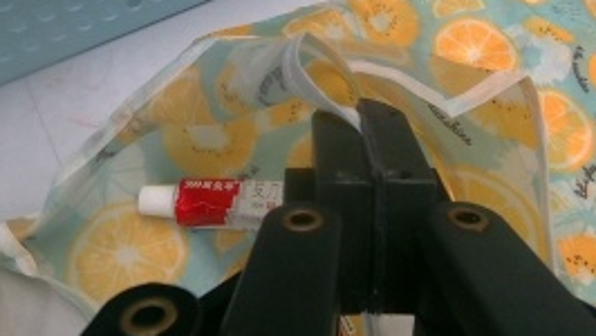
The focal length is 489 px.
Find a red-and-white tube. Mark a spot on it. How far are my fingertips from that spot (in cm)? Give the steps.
Where the fingertips would meet: at (349, 142), depth ~ 11.2 cm
Red-and-white tube: at (209, 202), depth ~ 20.4 cm
Forward = object depth - fingertip depth = 20.4 - 11.2 = 9.2 cm
Right of the fingertips ~ -5.1 cm
Down from the fingertips ~ 3.1 cm
Distance = sqrt(forward**2 + right**2 + down**2) = sqrt(9.2**2 + (-5.1)**2 + 3.1**2) = 11.0 cm
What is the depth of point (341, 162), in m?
0.09
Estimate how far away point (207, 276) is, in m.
0.21
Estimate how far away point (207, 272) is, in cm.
21.2
